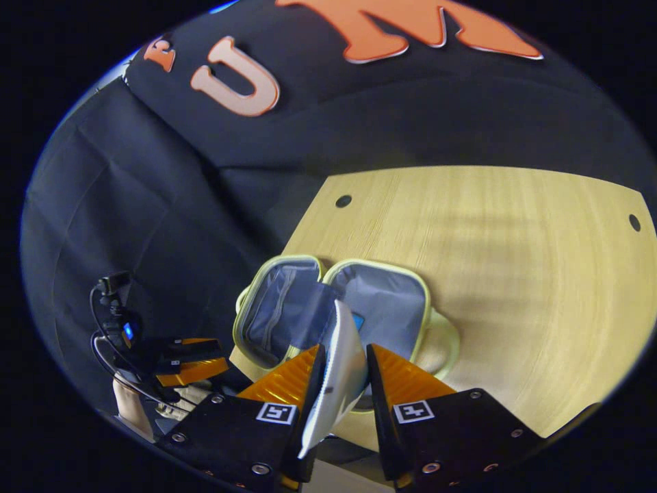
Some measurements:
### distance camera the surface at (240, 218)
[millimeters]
The depth is 919 millimeters.

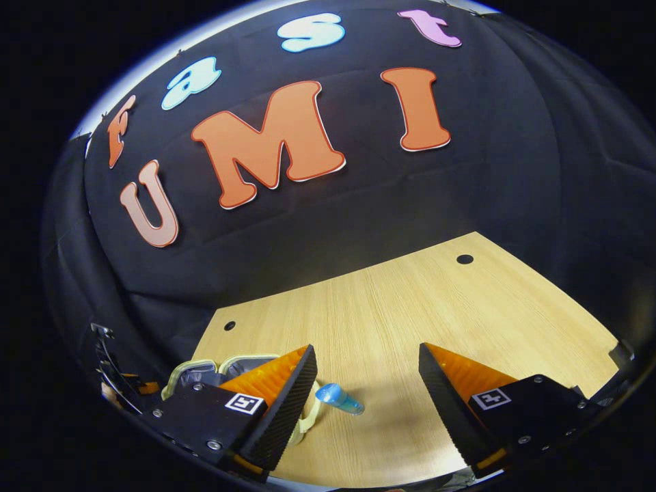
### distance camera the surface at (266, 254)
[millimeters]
The depth is 659 millimeters.

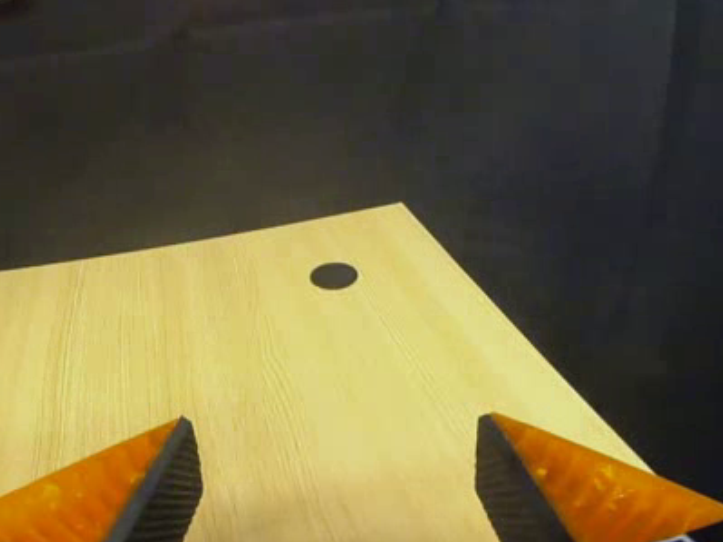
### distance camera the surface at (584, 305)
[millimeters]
The depth is 758 millimeters.

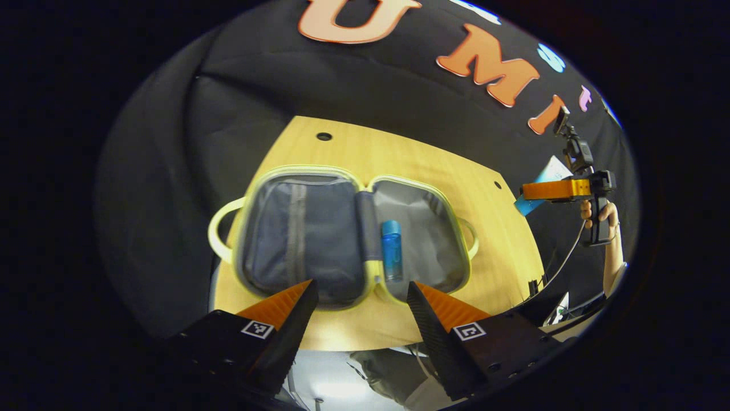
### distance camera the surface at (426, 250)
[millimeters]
The depth is 398 millimeters.

